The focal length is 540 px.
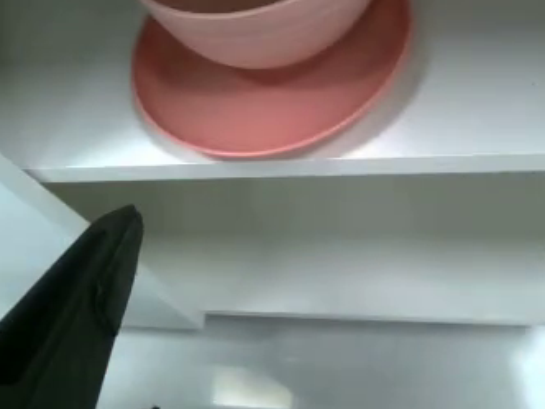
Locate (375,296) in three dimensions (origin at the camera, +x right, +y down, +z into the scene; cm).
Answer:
(10.5, 9.4, 53.0)

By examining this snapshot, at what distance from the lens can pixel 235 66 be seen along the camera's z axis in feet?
0.965

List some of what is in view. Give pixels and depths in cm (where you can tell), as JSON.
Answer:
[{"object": "pink plate", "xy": [281, 97], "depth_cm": 28.8}, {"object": "pink bowl", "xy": [258, 0]}]

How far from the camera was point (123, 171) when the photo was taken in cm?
32.2

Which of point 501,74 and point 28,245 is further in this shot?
point 28,245

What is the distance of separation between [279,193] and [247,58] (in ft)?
1.122

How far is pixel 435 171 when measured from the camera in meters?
0.275

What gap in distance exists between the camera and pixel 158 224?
63.0 cm

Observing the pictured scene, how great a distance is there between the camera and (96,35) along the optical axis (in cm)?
36.7

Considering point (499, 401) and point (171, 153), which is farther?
point (499, 401)

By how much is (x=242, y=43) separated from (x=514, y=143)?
14.2 centimetres

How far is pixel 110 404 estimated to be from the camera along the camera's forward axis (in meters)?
0.690

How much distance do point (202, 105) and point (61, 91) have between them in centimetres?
10.9

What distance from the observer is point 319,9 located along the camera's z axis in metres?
0.247

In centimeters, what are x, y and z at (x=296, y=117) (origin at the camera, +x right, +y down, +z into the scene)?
(1.3, -4.5, 28.2)

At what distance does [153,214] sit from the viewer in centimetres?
64.1

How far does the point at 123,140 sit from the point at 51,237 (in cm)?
10.7

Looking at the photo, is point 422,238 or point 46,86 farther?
point 422,238
